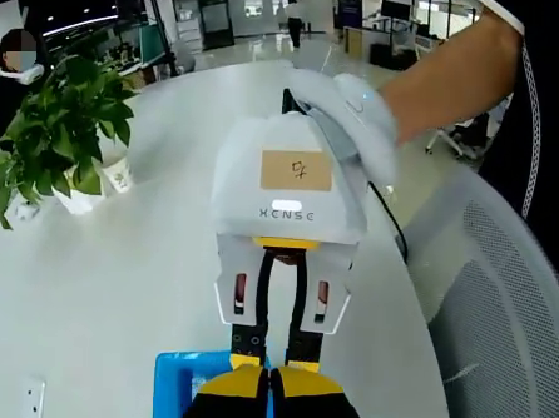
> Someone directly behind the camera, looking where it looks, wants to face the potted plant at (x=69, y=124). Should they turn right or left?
left
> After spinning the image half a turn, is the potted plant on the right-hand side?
yes
